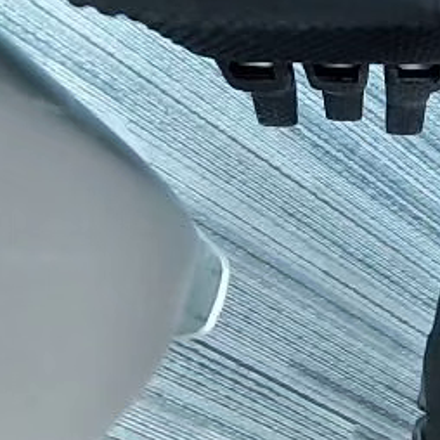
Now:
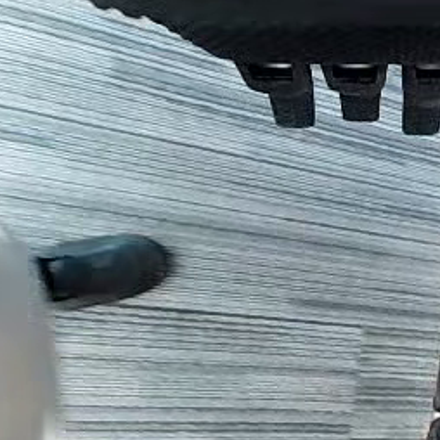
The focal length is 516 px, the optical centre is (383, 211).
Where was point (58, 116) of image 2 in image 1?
[139, 72]
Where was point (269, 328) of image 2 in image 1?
[256, 384]
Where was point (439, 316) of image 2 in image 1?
out of view
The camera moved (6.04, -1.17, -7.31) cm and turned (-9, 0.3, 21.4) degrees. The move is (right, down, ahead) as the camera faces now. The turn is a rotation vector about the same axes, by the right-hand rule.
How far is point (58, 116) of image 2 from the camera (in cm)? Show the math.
Match in image 1: (139, 72)
Lens distortion: small
Corrected for the turn = (139, 72) rotated by (9, -0.3, -21.4) degrees = (75, 88)
Disparity in y = 88 - 116 = -28 px
Pixels from centre = 88 - 211 = -123 px
Depth = (focal length * move down - pixels from centre * move ahead) / disparity = (516 * (-1.17) - (-123) * (-7.31)) / (-28) = (-603.72 - 899.13) / (-28) = -1502.85 / (-28) = 53.7 cm
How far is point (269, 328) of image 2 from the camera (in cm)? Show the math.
Match in image 1: (256, 384)
Lens distortion: small
Corrected for the turn = (256, 384) rotated by (9, -0.3, -21.4) degrees = (313, 332)
Disparity in x = 313 - 269 = 44 px
Pixels from centre = 313 - 383 = -70 px
Depth = (focal length * move right - pixels from centre * move ahead) / disparity = (516 * 6.04 - (-70) * (-7.31)) / 44 = (3116.64 - 511.7) / 44 = 2604.94 / 44 = 59.2 cm
